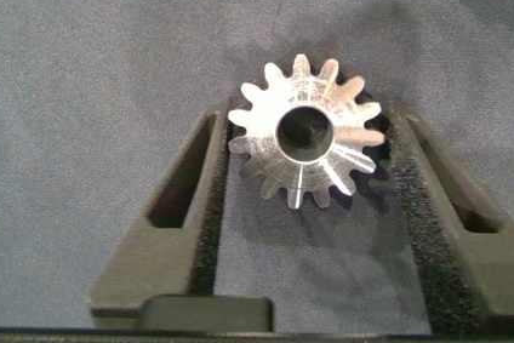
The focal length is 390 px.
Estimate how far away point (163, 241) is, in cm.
7.2
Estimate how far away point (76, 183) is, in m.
0.141
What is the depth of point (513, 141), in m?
0.132
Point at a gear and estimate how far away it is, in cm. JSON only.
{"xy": [306, 138], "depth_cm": 12.4}
